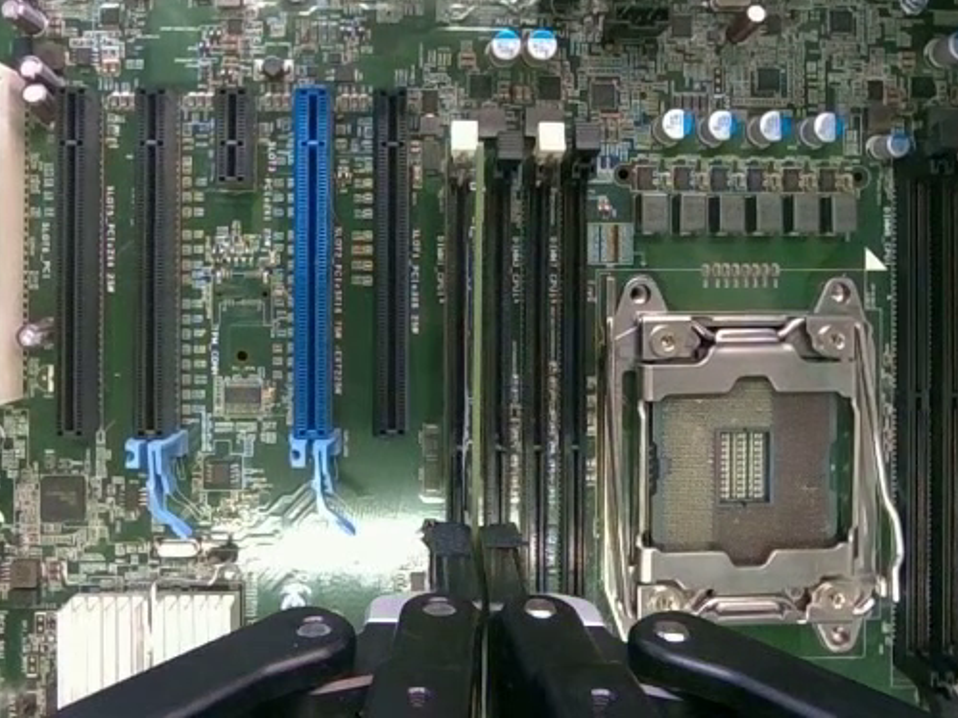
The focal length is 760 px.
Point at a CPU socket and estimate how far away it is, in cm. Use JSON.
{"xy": [747, 502], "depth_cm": 20.5}
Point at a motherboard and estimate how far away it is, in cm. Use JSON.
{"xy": [358, 246], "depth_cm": 20.5}
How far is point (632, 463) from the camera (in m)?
0.20
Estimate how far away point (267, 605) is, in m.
0.20
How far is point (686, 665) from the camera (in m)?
0.09
